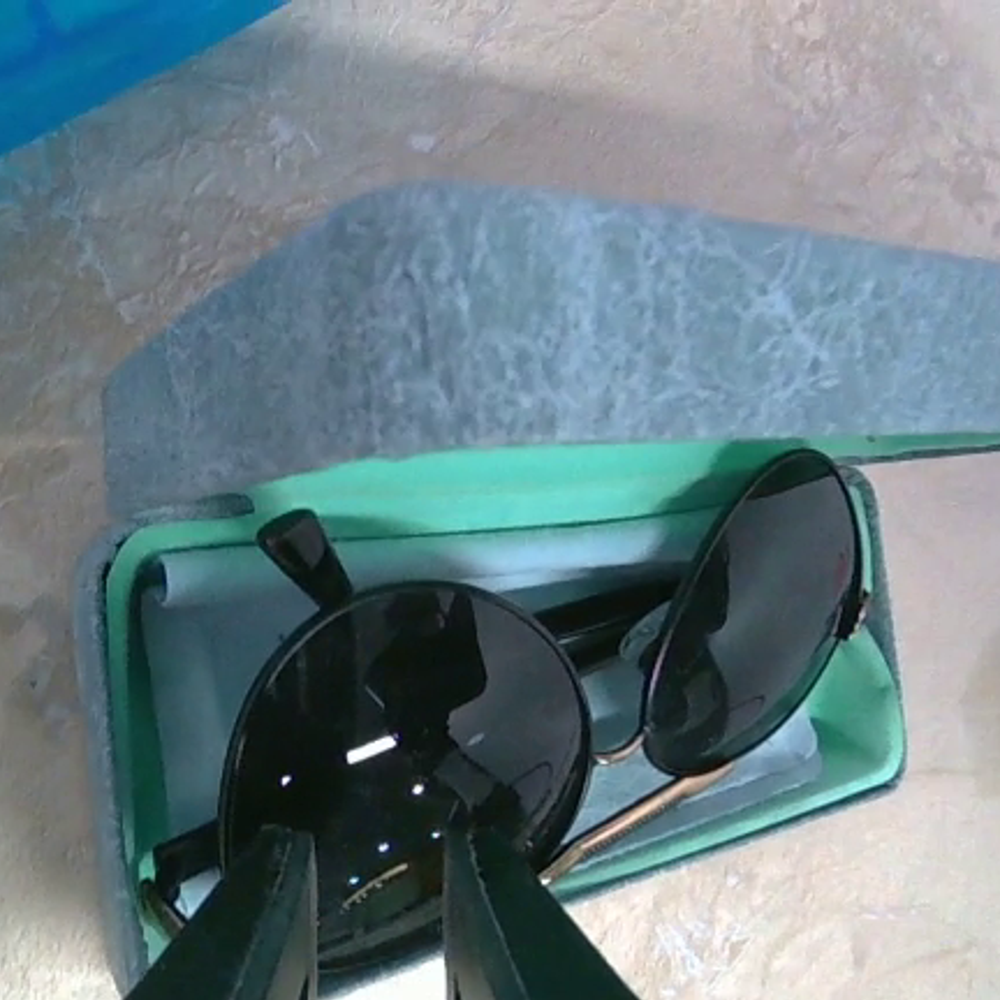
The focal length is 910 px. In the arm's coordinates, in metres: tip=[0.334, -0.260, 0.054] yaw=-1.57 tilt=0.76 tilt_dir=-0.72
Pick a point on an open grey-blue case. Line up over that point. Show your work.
Open grey-blue case: at (552, 325)
Where the gripper would land: (310, 850)
Offset right in the picture ~ -0.014 m (as if seen from straight overhead; perspective puts the point's pixel right of the landing spot)
Offset up in the picture ~ 0.044 m
Picture right, in the arm's axes = (cos(yaw), sin(yaw)) = (cos(-1.57), sin(-1.57)) = (0.001, -1.000)
Picture up, in the arm's axes = (-sin(yaw), cos(yaw)) = (1.000, 0.001)
Move = offset right * picture right + offset up * picture up = -0.014 * (0.001, -1.000) + 0.044 * (1.000, 0.001) = (0.044, 0.014) m
Target = tip + move = (0.334, -0.260) + (0.044, 0.014) = (0.378, -0.246) m
Length of the move = sqrt(0.044**2 + 0.014**2) = 0.046 m
Lined up before moving (within 0.02 m)? 0.046 >= 0.02, so no
